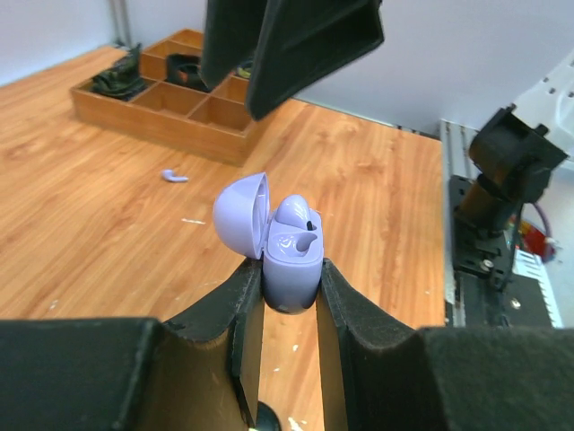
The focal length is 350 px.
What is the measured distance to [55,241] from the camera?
1.170ft

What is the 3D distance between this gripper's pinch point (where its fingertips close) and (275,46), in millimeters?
104

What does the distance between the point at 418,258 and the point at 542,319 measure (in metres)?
0.14

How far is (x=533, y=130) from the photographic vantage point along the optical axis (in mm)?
361

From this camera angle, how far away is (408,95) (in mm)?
707

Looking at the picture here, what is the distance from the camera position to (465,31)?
61.1 cm

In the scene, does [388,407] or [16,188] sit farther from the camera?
[16,188]

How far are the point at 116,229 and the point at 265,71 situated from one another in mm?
287

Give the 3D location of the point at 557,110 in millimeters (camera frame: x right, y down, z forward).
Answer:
(265, -108, 347)

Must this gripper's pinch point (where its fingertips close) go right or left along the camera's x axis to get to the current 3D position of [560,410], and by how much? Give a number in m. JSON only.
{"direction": "right", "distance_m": 0.023}

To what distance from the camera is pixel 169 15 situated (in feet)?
2.44

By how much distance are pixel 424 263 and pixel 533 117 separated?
0.634ft

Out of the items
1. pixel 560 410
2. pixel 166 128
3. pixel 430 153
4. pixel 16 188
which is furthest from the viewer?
pixel 430 153

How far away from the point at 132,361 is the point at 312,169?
1.621ft

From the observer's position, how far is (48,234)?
36.1 cm

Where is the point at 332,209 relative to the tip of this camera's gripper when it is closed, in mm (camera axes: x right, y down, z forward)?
(53, -30, 310)

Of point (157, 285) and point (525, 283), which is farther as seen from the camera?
point (525, 283)

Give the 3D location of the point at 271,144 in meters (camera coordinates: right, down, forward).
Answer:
(-0.033, -0.117, 0.551)

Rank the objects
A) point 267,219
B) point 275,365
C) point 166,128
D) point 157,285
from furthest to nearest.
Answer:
point 166,128
point 157,285
point 275,365
point 267,219

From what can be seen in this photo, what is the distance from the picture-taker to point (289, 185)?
48.3 cm

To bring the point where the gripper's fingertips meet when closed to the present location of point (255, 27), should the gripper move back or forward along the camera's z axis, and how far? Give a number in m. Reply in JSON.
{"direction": "forward", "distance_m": 0.076}

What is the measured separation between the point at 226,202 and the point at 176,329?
5.2cm

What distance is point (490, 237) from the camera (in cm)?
45.2

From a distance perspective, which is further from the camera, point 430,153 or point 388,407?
point 430,153

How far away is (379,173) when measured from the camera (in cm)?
53.7

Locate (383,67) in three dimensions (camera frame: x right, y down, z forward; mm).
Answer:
(180, -298, 689)

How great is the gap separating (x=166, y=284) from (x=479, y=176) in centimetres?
39.3
